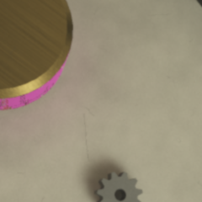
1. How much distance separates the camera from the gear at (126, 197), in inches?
8.8 inches
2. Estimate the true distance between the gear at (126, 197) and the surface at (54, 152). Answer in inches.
2.0 inches
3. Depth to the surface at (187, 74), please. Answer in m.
0.265 metres
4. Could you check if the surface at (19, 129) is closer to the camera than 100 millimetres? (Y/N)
N
